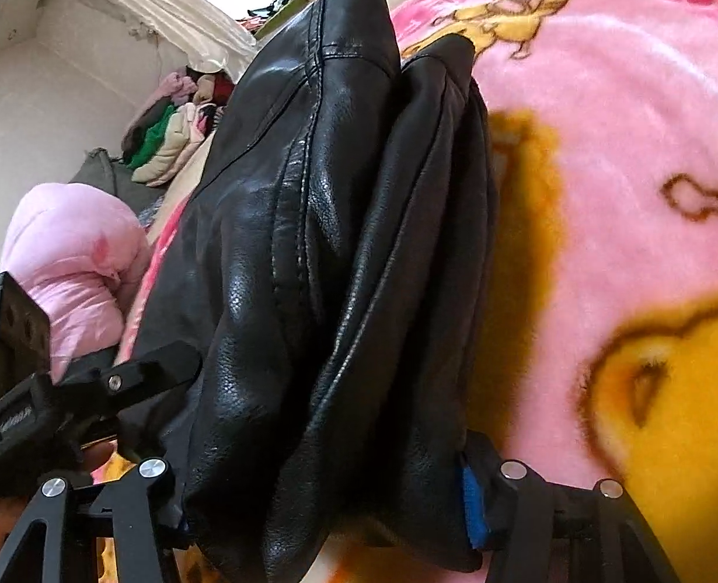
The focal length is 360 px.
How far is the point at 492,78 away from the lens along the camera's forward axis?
20.9 centimetres

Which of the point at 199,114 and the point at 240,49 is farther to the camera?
the point at 240,49

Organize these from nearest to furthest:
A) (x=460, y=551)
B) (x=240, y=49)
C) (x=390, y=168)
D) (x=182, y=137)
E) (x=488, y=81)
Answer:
(x=460, y=551) < (x=390, y=168) < (x=488, y=81) < (x=182, y=137) < (x=240, y=49)

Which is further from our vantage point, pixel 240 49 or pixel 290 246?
pixel 240 49

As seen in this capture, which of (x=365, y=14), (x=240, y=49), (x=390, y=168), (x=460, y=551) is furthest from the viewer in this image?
(x=240, y=49)

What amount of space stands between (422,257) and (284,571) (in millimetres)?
90

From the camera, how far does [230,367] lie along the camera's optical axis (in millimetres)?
72

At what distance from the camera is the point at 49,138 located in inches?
64.02

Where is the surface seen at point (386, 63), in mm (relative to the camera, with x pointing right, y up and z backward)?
(12, 90, -120)

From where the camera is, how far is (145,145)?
167.8 cm

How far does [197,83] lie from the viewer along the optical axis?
1.894 meters

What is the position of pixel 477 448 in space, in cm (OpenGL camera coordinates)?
(3.3, -4.2, -8.7)

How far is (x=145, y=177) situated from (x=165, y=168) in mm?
164

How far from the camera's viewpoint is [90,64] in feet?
6.152

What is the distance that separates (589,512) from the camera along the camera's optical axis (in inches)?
2.27

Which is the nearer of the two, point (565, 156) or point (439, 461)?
point (439, 461)

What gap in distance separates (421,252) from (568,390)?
0.067 metres

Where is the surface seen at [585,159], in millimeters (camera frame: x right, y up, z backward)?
(104, 61, -131)

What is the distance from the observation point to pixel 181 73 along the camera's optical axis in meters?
1.871

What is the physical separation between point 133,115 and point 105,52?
2.186 ft

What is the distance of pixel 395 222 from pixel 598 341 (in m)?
0.078

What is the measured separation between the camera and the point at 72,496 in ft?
0.180

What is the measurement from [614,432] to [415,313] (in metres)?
0.072
